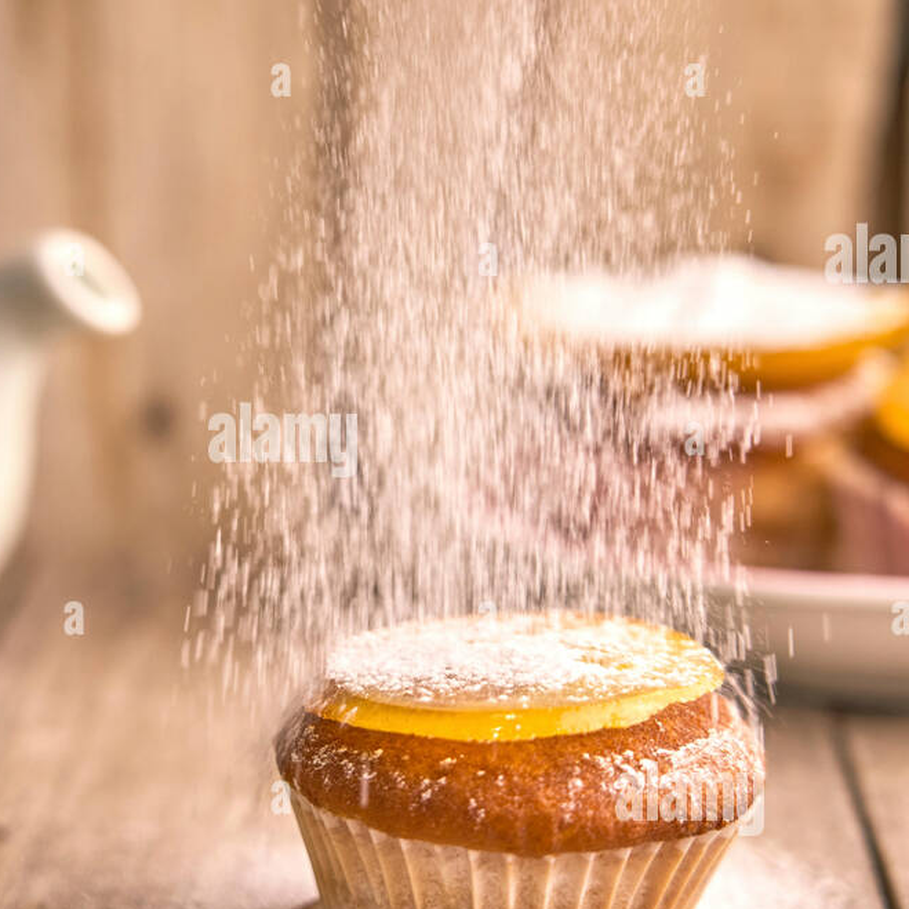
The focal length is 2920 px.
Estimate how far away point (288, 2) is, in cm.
69.6
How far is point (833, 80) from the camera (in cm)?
70.4
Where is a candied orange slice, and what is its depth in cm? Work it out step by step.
Position in the image: (515, 676)
Edges: (324, 687), (723, 669)
Span in pixels = √((723 - 324)² + (687 - 669)²) = 399 px
Real span ≈ 5.9 cm
Distance = focal length × real span / span in pixels = 2920 × 5.9 / 399 = 43.2 cm
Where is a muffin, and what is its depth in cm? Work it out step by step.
Position in the image: (516, 802)
Edges: (305, 842), (760, 755)
Span in pixels = √((760 - 305)² + (842 - 755)²) = 463 px
Real span ≈ 6.8 cm
Distance = focal length × real span / span in pixels = 2920 × 6.8 / 463 = 42.9 cm
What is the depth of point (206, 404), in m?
0.722
